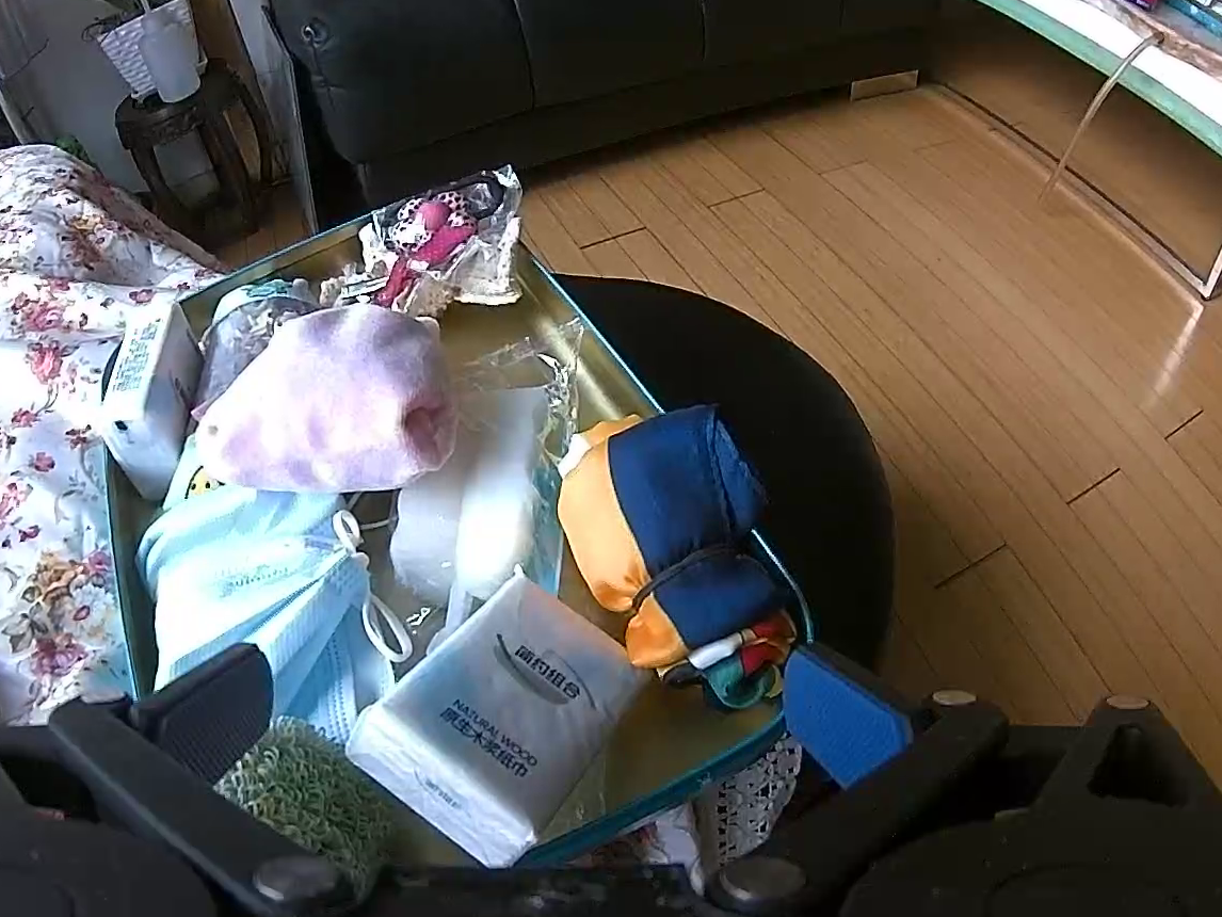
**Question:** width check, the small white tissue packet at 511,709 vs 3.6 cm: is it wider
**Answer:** yes

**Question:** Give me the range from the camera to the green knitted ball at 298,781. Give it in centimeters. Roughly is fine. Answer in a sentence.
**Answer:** The range from the camera to the green knitted ball at 298,781 is 18 cm.

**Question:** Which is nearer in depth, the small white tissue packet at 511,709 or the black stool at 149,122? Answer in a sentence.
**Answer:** Comparing the small white tissue packet at 511,709 with the black stool at 149,122, the nearer to the camera is the small white tissue packet.

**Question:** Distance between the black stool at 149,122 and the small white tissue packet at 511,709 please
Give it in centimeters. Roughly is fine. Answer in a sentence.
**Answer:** Taking depth into account, the black stool at 149,122 and the small white tissue packet at 511,709 are 101 cm apart.

